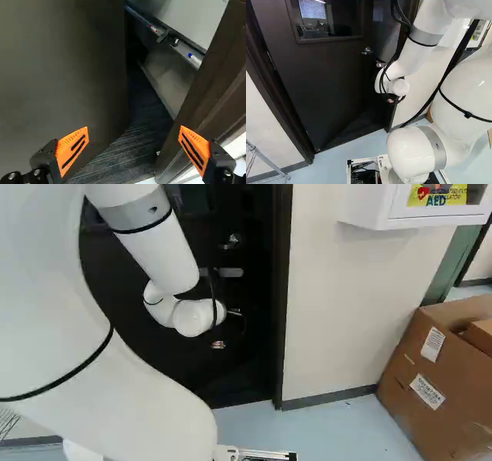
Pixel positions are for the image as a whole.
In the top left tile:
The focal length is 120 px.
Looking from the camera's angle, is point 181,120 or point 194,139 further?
point 181,120

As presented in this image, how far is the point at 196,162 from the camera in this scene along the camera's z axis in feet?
0.41

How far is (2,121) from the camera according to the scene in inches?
14.92

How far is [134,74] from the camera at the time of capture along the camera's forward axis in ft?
5.57

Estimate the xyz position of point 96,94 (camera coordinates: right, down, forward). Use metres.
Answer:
(-0.127, 0.015, 0.606)

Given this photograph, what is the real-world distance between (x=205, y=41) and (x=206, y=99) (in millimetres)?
491

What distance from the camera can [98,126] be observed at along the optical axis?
74.4cm

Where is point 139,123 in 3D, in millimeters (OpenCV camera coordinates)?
(159, 300, 1128)

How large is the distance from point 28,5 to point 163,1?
87.3 centimetres

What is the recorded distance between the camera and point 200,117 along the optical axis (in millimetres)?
265

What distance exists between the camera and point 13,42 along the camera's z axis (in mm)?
317

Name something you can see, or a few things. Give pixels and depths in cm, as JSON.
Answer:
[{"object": "whiteboard", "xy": [188, 6], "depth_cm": 65.7}, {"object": "door", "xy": [41, 66], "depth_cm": 38.5}, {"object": "dark carpet", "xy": [122, 154], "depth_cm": 92.8}]

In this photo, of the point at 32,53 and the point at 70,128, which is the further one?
the point at 70,128

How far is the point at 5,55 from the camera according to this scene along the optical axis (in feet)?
1.04

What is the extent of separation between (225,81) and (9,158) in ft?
2.29

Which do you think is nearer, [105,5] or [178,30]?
[105,5]

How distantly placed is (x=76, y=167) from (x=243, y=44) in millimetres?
1001

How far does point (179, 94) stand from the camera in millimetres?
1061
